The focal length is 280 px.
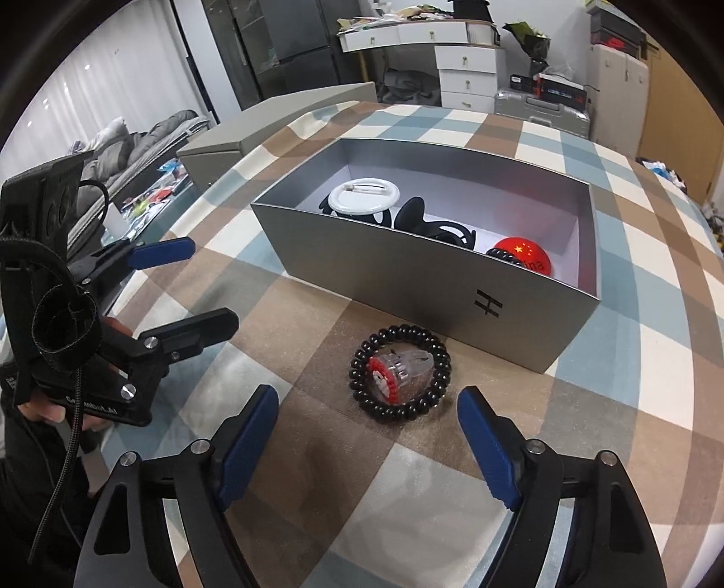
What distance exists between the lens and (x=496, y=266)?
9.3 centimetres

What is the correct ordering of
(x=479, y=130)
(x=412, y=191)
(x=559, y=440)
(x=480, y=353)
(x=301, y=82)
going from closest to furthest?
1. (x=559, y=440)
2. (x=480, y=353)
3. (x=412, y=191)
4. (x=479, y=130)
5. (x=301, y=82)

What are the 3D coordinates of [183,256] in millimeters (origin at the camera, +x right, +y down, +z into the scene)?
(-149, -46, 183)

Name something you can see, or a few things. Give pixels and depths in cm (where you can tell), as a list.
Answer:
- black beaded bracelet [401, 369]
- red round badge [525, 258]
- open grey rectangular box [407, 267]: 12.1 cm
- round white disc [364, 198]: 15.3 cm

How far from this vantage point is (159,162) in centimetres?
101.1

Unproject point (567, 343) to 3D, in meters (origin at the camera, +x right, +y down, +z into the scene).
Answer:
(0.085, 0.012, 0.098)

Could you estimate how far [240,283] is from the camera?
205mm

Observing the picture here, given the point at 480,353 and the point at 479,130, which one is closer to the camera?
the point at 480,353

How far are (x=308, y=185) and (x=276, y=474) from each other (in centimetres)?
18.5

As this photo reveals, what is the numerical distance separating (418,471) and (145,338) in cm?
14.0

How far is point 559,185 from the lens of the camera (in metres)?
0.126

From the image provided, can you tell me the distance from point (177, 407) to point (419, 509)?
0.536ft

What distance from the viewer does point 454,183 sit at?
17.2cm

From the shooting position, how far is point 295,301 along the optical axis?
183 millimetres

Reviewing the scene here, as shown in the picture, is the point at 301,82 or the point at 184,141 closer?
the point at 184,141

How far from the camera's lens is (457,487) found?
0.341 ft

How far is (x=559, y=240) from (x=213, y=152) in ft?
1.871

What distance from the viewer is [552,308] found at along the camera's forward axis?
91mm
